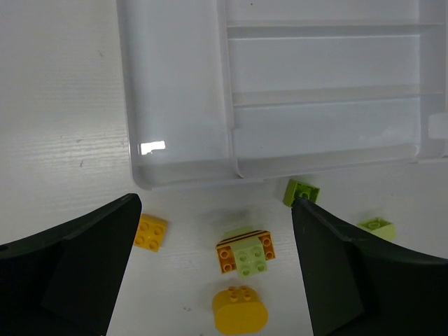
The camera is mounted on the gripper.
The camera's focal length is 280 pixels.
**Question:** If you numbered the lime green brick at [383, 229] and the yellow square lego at [151, 229] from right to left, which would get number 1: the lime green brick at [383, 229] or the yellow square lego at [151, 229]?
**Answer:** the lime green brick

**Question:** After a horizontal flip of the picture, would the lime green brick at [383, 229] sit further to the right or left than the yellow square lego at [151, 229]?
**Answer:** left

